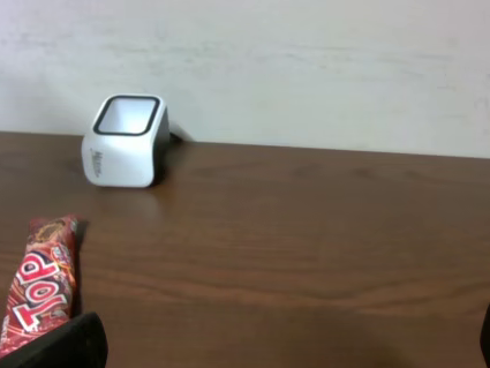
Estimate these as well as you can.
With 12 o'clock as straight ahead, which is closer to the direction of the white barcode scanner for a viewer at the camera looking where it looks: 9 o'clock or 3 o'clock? 9 o'clock
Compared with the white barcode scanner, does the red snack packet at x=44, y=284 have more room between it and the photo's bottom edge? no
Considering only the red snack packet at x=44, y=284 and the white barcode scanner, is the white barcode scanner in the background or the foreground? the background
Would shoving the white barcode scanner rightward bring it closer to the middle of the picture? yes
